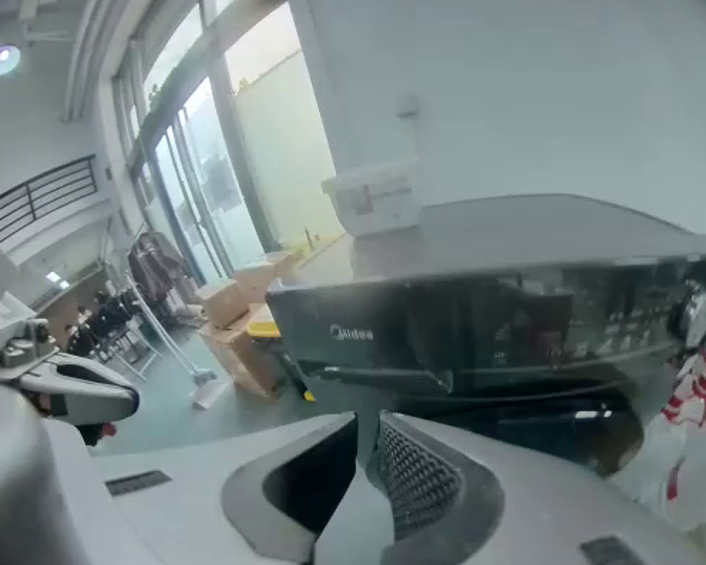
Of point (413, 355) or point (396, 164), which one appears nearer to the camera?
point (413, 355)

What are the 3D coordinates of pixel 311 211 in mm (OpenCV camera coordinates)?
(-286, -482, 1419)

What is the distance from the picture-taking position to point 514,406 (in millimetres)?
168

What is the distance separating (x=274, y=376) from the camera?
3.774 feet

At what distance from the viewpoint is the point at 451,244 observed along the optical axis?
217mm

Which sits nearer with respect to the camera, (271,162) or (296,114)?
(296,114)

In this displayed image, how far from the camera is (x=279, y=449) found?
6.5cm

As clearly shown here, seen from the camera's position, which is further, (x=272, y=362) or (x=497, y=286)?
(x=272, y=362)

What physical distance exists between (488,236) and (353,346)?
0.621 ft

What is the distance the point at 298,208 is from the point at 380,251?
135.8cm

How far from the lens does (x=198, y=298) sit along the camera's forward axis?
3.719 ft

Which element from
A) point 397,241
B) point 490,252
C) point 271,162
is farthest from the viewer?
point 271,162

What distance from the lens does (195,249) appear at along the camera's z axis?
89.73 inches

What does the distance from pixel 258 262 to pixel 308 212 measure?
472mm

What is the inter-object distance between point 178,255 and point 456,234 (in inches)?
121.82

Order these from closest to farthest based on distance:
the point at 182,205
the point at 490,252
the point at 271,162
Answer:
the point at 490,252 < the point at 271,162 < the point at 182,205

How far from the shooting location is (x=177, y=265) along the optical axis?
7.456 ft

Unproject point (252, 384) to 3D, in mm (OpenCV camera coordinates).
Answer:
(-608, 598, 1137)

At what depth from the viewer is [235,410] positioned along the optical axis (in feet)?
3.624

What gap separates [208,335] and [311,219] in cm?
97.1

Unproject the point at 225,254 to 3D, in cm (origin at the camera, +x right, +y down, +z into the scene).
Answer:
(-129.8, -30.3, 203.5)

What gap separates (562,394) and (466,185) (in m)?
0.823

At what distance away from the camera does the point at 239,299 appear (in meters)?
1.193
